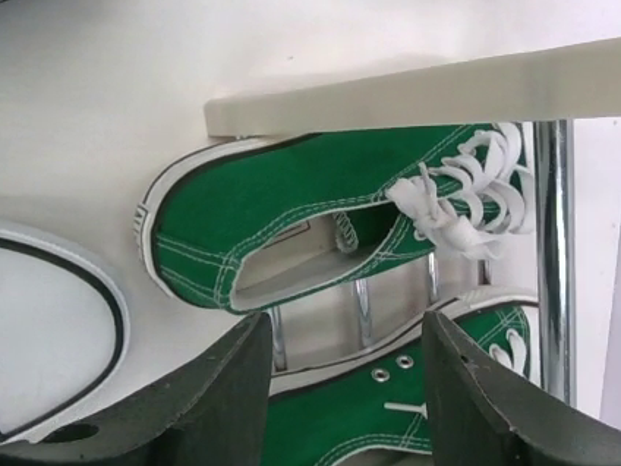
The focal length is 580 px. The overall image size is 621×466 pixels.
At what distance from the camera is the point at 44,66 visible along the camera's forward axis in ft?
0.79

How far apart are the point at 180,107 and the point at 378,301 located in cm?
16.5

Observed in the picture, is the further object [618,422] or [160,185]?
[618,422]

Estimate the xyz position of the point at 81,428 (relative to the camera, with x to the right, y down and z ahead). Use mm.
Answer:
(-30, 26, 78)

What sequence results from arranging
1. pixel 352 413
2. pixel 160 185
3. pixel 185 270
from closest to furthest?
pixel 185 270 → pixel 160 185 → pixel 352 413

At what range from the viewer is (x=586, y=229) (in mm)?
497

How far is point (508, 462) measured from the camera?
0.07 m

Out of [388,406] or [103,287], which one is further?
[388,406]

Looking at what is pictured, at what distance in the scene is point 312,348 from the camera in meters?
0.34

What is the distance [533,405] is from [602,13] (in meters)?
0.49

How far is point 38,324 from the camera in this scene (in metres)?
0.21

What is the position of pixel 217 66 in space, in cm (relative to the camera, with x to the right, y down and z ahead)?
(-4.4, -8.0, 28.4)

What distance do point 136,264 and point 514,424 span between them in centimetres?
22.4

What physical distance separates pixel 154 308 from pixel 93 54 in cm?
11.6

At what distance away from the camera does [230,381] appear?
0.324 ft

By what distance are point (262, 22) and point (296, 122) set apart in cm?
10.0

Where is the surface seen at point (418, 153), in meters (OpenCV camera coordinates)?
(0.046, -0.034, 0.243)

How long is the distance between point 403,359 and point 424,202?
10.1 centimetres

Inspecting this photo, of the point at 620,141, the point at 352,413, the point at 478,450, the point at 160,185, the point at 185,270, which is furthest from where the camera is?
the point at 620,141

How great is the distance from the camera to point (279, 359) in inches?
12.56

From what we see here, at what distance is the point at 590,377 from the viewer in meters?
0.53

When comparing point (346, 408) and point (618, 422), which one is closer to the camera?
point (346, 408)

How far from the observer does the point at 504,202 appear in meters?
0.27
